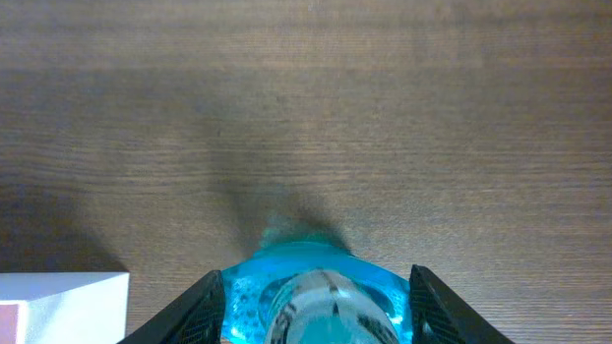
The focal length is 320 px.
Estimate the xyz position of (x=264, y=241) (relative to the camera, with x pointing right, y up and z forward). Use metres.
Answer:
(-0.032, -0.053, 0.243)

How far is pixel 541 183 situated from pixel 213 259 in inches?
10.59

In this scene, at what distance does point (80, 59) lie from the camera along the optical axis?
264mm

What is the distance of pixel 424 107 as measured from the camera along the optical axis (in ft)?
0.88

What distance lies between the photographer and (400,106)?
266 mm

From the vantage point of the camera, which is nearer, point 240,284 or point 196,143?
point 240,284

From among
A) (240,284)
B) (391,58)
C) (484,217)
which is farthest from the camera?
(391,58)

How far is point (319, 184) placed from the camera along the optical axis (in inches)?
9.90

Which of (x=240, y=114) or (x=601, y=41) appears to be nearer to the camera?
(x=240, y=114)

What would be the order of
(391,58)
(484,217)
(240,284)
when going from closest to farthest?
(240,284) < (484,217) < (391,58)

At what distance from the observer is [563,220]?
253mm

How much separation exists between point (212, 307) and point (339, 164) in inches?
7.21

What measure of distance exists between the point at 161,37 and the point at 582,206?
375mm

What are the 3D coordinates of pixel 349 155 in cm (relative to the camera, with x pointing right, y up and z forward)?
(3.5, 1.3, 25.6)

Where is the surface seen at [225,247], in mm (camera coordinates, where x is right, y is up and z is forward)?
(-61, -57, 242)

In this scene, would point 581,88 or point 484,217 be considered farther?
point 581,88

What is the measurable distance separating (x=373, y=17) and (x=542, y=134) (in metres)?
0.17

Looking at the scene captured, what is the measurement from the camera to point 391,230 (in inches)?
9.74

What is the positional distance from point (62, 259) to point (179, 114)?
0.459 feet

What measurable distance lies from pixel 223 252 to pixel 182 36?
0.18 metres

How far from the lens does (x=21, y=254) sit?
236 millimetres

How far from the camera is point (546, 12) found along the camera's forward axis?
0.29m

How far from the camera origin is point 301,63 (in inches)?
10.57
